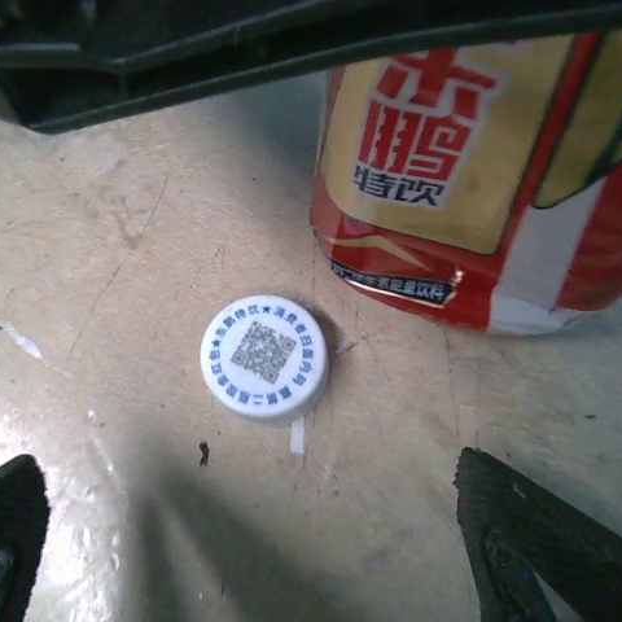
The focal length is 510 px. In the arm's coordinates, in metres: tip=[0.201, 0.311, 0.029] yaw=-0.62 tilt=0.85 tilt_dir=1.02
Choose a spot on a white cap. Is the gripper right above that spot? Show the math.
White cap: pixel (264, 357)
Where the gripper would land: (259, 485)
Gap right in the picture ≈ 0.002 m
Gap up in the picture ≈ 0.028 m
Picture right, in the arm's axes = (cos(yaw), sin(yaw)) = (cos(-0.62), sin(-0.62)) = (0.814, -0.581)
Picture up, in the arm's axes = (-sin(yaw), cos(yaw)) = (0.581, 0.814)
Move = gap right · picture right + gap up · picture up = 0.002 · (0.814, -0.581) + 0.028 · (0.581, 0.814) = (0.018, 0.022) m
New position = tip + move = (0.201, 0.311) + (0.018, 0.022) = (0.219, 0.333) m
Distance to move = √(0.018² + 0.022²) = 0.028 m
Lined up (within 0.02 m)? 0.028 ≥ 0.02, so no
